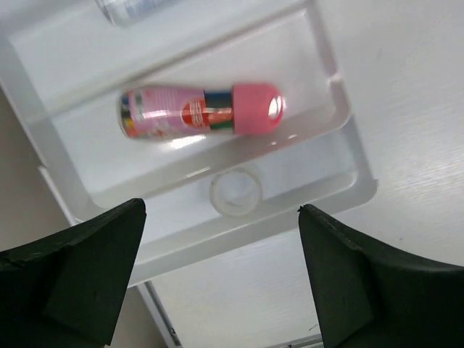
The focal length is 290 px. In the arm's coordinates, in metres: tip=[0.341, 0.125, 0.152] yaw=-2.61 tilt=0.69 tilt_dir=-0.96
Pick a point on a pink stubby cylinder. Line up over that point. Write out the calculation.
Pink stubby cylinder: pixel (250, 109)
Where the gripper would land: (235, 166)
Error right in the picture ≈ 0.014 m
Error up in the picture ≈ 0.055 m
Picture right, in the arm's axes = (cos(yaw), sin(yaw)) = (cos(-2.61), sin(-2.61)) = (-0.862, -0.507)
Picture up, in the arm's axes = (-sin(yaw), cos(yaw)) = (0.507, -0.862)
Move = error right × picture right + error up × picture up = 0.014 × (-0.862, -0.507) + 0.055 × (0.507, -0.862) = (0.016, -0.055) m
Target = tip + move = (0.341, 0.125) + (0.016, -0.055) = (0.357, 0.070) m
Length of the move = √(0.016² + (-0.055)²) = 0.057 m
Lined up before moving (within 0.02 m)? 0.057 ≥ 0.02, so no
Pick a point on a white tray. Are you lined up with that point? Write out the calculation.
White tray: pixel (94, 170)
Where the gripper would land: (235, 166)
Error right in the picture ≈ -0.147 m
Error up in the picture ≈ -0.007 m
Picture right, in the arm's axes = (cos(yaw), sin(yaw)) = (cos(-2.61), sin(-2.61)) = (-0.862, -0.507)
Picture up, in the arm's axes = (-sin(yaw), cos(yaw)) = (0.507, -0.862)
Move = error right × picture right + error up × picture up = -0.147 × (-0.862, -0.507) + (-0.007) × (0.507, -0.862) = (0.123, 0.081) m
Target = tip + move = (0.341, 0.125) + (0.123, 0.081) = (0.464, 0.206) m
Length of the move = √(0.123² + 0.081²) = 0.147 m
Lined up (within 0.02 m)? 0.147 ≥ 0.02, so no
